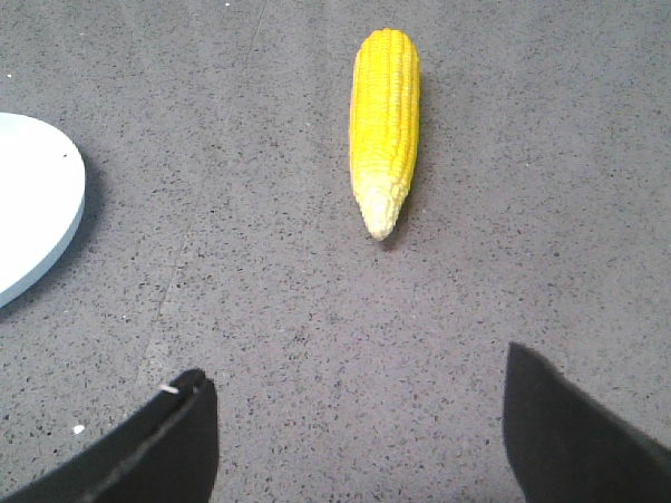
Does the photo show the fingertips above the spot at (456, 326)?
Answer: no
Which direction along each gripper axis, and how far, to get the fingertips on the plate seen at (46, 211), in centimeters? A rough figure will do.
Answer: left 20 centimeters; down 3 centimeters; forward 25 centimeters
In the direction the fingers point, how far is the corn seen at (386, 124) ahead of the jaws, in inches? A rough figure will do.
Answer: roughly 10 inches
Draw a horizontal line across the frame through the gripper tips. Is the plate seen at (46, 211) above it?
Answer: yes
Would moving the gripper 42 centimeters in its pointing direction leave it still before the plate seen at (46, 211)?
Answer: no
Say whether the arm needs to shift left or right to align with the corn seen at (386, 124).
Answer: right
